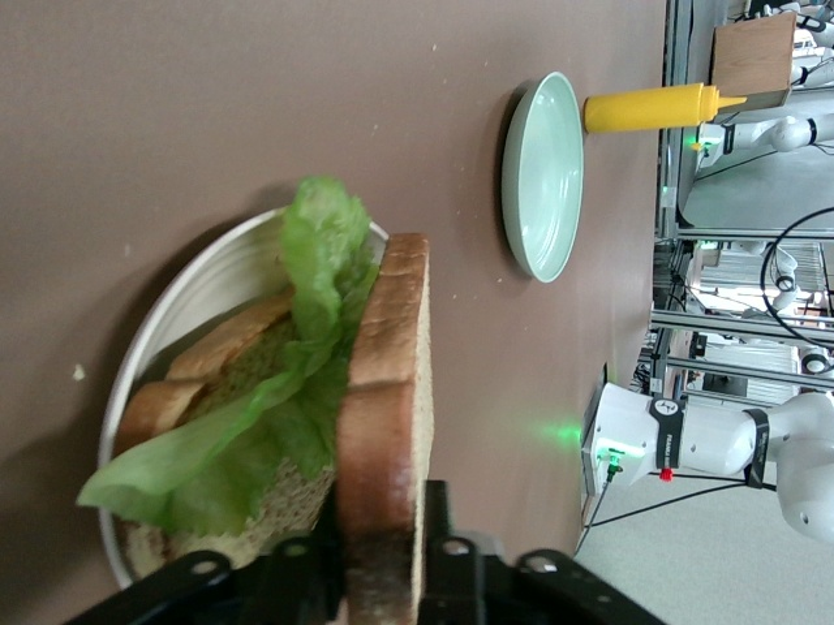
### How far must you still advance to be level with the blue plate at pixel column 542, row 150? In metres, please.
Approx. 0.370 m.

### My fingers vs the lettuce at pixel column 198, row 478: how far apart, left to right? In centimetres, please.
5.6 cm to the left, roughly.

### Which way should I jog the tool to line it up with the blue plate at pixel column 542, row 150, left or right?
From what I can see, right.

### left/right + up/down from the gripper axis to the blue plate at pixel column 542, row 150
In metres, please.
Move the gripper 0.134 m to the right and 0.202 m up.

